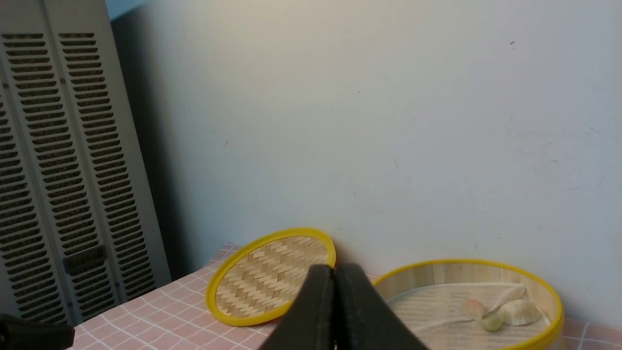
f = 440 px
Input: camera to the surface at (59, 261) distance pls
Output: 95.3 cm
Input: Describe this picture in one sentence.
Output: Two round, shallow, yellow-rimmed items sit on a pinkish tiled surface, one leaning and one holding a few small objects, with a plain pale wall and a grey slatted panel behind them and dark shapes in the foreground.
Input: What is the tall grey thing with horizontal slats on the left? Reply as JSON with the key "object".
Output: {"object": "louvred panel"}
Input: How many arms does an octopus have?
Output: Eight arms
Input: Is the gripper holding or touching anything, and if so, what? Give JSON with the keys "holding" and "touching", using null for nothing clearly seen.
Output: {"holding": null, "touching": null}
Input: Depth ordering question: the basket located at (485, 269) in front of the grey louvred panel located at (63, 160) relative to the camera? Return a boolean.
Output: true
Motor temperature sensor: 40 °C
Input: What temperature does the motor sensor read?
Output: The motor sensor reads 40 °C.
